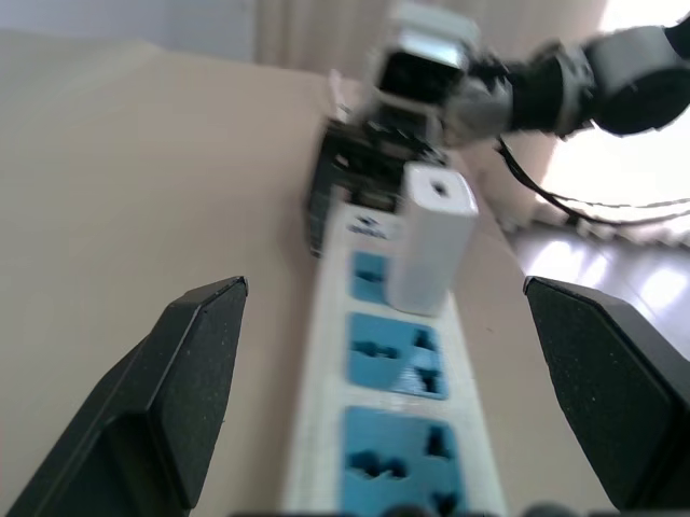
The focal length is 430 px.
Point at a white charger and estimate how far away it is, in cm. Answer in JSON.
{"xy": [431, 240], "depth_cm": 14.0}
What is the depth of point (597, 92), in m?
0.285
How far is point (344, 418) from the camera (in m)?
0.112
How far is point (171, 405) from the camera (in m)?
0.063
